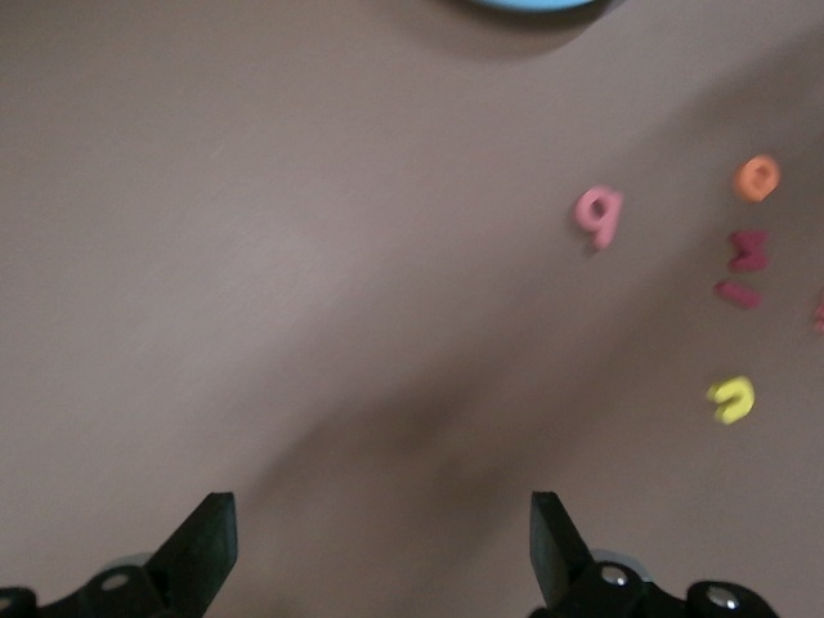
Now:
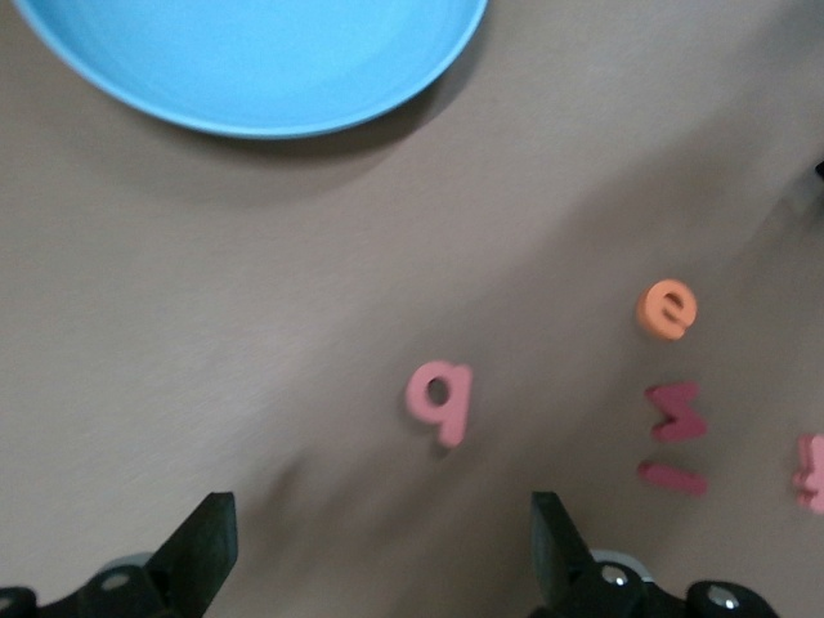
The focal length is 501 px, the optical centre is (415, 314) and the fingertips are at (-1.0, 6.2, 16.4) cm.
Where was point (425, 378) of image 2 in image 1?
[592, 197]
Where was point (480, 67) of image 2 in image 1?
out of view
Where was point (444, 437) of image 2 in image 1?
[596, 241]
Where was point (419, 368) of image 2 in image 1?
[589, 189]
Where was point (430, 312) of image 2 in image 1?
[599, 152]
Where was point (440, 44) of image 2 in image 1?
out of view
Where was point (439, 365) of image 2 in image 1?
[603, 188]
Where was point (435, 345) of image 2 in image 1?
[601, 175]
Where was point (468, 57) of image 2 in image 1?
out of view
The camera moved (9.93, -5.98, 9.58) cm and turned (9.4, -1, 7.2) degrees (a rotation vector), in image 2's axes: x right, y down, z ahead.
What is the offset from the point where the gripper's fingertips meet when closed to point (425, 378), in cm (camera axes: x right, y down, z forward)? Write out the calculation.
Same point in image 1: (592, 197)
Lens distortion: small
With the camera's turn undone = (592, 197) rotated by (-9.4, 1, -7.2) degrees = (586, 259)
Parallax in x = 586 - 425 = 161 px
Pixels from centre = 586 - 415 = 171 px
Depth = (focal length · move right - pixels from centre · move ahead) / parallax = (501 · 9.93 - 171 · 9.58) / 161 = (4974.93 - 1638.18) / 161 = 3336.75 / 161 = 20.7 cm
Right of the camera = (x - centre x) · depth / focal length = (425 - 415) · 20.7 / 501 = 0.4 cm
Down from the camera = (y - centre y) · depth / focal length = (378 - 314) · 20.7 / 501 = 2.6 cm
Offset = (right, down, depth) - fingertips = (0.4, 2.6, 20.7) - (-1.0, 6.2, 16.4) = (1.4, -3.6, 4.3) cm
Between the fingers? no
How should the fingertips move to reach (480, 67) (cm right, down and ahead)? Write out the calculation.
Same point in image 1: out of view, so can't triangulate
Estimated depth ≈ 24.5 cm
Right of the camera = (x - centre x) · depth / focal length = (480 - 415) · 24.5 / 501 = 3.2 cm
Down from the camera = (y - centre y) · depth / focal length = (67 - 314) · 24.5 / 501 = -12.1 cm
Offset = (right, down, depth) - fingertips = (3.2, -12.1, 24.5) - (-1.0, 6.2, 16.4) = (4.2, -18.3, 8.1) cm
Between the fingers? no
